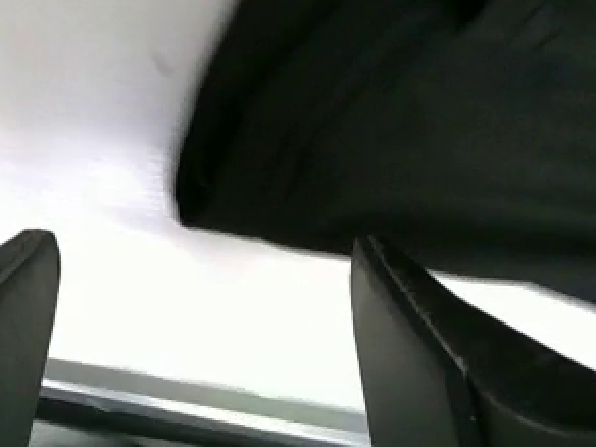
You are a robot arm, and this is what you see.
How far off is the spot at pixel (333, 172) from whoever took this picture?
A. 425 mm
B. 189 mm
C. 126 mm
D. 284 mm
B
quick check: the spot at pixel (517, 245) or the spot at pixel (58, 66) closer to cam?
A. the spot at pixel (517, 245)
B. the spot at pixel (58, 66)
B
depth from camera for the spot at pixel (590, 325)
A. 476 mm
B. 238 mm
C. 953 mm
B
